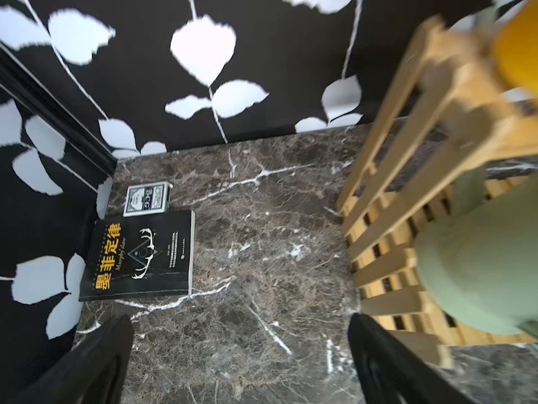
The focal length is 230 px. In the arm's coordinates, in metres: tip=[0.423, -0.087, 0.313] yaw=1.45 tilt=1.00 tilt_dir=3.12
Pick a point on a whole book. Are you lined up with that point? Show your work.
Whole book: at (140, 257)
Where the gripper would land if lowered vertically: (269, 331)
Gap right in the image ≈ -0.230 m
Gap up in the image ≈ 0.114 m
Image right, in the arm's axes = (cos(yaw), sin(yaw)) = (cos(1.45), sin(1.45)) = (0.121, 0.993)
Image up, in the arm's axes = (-sin(yaw), cos(yaw)) = (-0.993, 0.121)
Move = gap right * image right + gap up * image up = -0.230 * (0.121, 0.993) + 0.114 * (-0.993, 0.121) = (-0.141, -0.215) m
Goal = tip + move = (0.423, -0.087) + (-0.141, -0.215) = (0.282, -0.302) m
Length of the move = sqrt((-0.141)^2 + (-0.215)^2) = 0.257 m
Lined up (within 0.02 m)? 0.257 >= 0.02, so no
